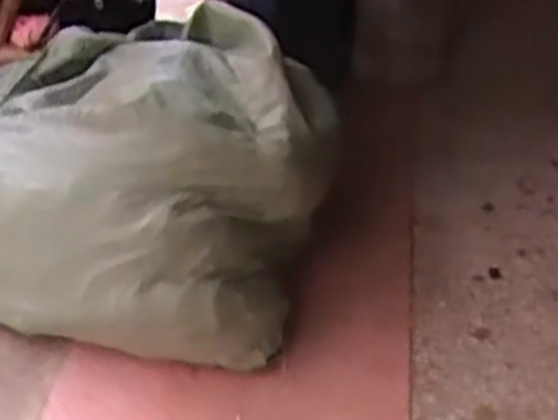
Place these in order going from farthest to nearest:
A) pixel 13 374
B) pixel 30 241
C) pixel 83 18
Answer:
pixel 83 18 > pixel 13 374 > pixel 30 241

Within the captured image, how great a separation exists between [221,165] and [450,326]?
0.466 m

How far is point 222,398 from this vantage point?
120.4 cm

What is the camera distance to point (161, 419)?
1192 mm

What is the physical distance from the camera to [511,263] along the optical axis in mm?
1493

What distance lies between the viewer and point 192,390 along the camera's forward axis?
122.4 centimetres

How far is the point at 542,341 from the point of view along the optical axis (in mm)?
1312

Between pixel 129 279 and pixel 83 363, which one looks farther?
pixel 83 363

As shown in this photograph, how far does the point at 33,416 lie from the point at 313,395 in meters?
0.397

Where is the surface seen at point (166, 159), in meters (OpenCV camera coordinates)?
(-0.148, -0.067, 1.141)

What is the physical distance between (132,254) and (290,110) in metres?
0.287

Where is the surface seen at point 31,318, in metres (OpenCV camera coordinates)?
(-0.347, 0.153, 1.222)

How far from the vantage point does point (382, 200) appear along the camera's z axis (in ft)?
4.768

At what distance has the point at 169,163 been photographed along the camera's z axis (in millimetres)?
1144

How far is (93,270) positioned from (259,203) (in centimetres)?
24.4

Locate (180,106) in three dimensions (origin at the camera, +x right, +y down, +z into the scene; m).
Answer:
(-0.130, -0.137, 1.147)

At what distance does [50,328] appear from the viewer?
1.228 m

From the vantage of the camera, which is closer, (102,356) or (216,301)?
(216,301)

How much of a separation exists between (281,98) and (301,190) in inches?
5.66

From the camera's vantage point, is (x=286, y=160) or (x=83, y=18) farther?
(x=83, y=18)

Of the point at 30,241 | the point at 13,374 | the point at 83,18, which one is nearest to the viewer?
the point at 30,241

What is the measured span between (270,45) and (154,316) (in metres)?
0.416

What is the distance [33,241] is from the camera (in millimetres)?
1137
